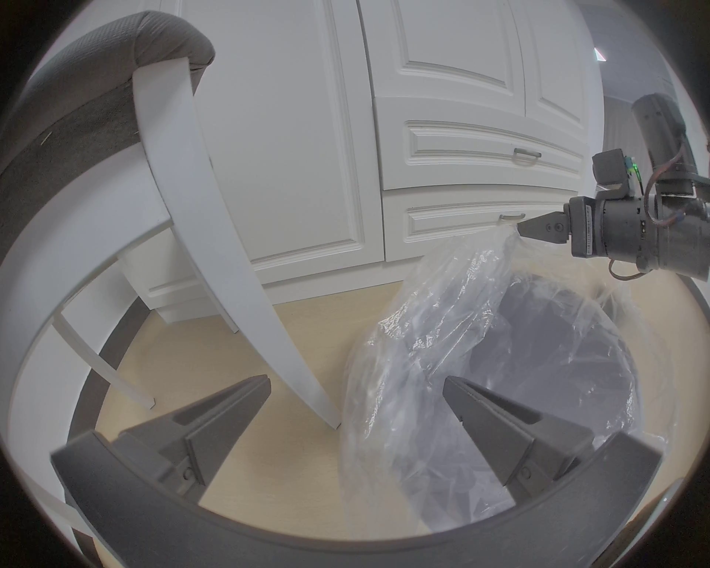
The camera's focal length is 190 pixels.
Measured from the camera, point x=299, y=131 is 28.3 cm away.
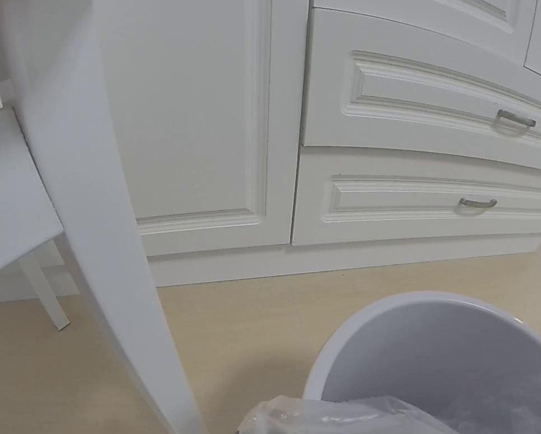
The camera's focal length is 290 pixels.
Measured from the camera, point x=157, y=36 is 31.9 cm away.
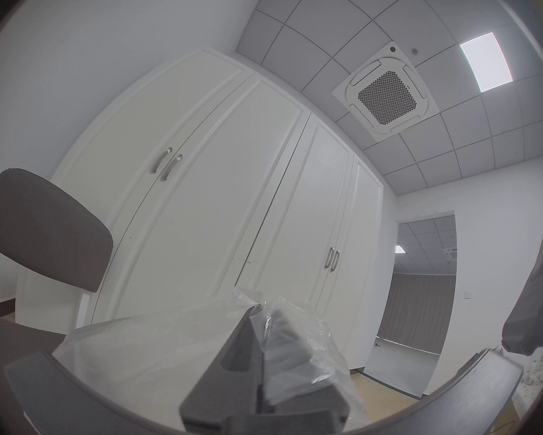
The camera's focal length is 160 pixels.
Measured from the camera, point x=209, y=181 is 54.0 cm away.
